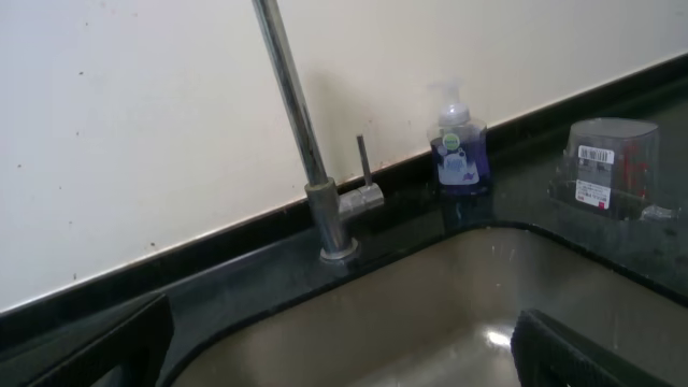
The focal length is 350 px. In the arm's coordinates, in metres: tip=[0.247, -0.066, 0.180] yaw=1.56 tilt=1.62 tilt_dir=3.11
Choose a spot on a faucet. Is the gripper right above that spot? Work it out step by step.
Faucet: at (301, 128)
Where the gripper would land: below the picture
Offset right in the picture: about -0.058 m
Offset up in the picture: about 0.318 m
Picture right, in the arm's axes = (cos(yaw), sin(yaw)) = (cos(1.56), sin(1.56)) = (0.011, 1.000)
Picture up, in the arm's axes = (-sin(yaw), cos(yaw)) = (-1.000, 0.011)
Move = offset right * picture right + offset up * picture up = -0.058 * (0.011, 1.000) + 0.318 * (-1.000, 0.011) = (-0.319, -0.055) m
New position = tip + move = (0.247, -0.066) + (-0.319, -0.055) = (-0.072, -0.121) m
Distance to move = sqrt((-0.319)^2 + (-0.055)^2) = 0.324 m
Lined up (within 0.02 m)? 0.324 >= 0.02, so no
